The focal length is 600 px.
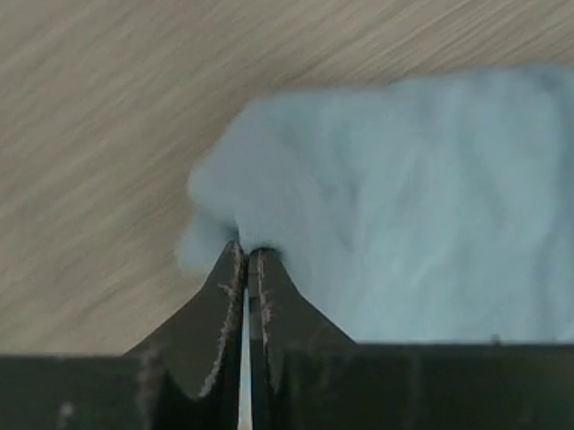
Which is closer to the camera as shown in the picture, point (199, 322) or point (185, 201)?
point (199, 322)

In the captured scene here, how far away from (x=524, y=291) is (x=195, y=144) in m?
0.18

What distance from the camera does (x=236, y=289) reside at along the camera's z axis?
0.11 metres

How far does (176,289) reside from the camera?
1.078ft

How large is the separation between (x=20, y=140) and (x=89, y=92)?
50mm

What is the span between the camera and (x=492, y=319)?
30.8 cm

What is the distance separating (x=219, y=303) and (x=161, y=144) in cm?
23.5

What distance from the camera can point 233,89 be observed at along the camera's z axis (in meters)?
0.32

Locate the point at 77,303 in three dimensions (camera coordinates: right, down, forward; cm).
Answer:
(-11.8, 5.0, 33.6)

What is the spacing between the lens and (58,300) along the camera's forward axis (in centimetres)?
33.8

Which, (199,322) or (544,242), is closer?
(199,322)

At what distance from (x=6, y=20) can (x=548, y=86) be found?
29.8cm

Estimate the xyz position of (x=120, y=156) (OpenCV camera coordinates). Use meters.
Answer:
(-0.093, -0.032, 0.329)

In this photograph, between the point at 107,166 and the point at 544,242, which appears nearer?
the point at 544,242

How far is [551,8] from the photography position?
0.973 ft

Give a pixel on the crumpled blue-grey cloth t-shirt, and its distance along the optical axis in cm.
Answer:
(493, 211), 30.5 cm

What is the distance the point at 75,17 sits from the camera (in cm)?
32.9

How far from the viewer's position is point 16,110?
33.6 centimetres
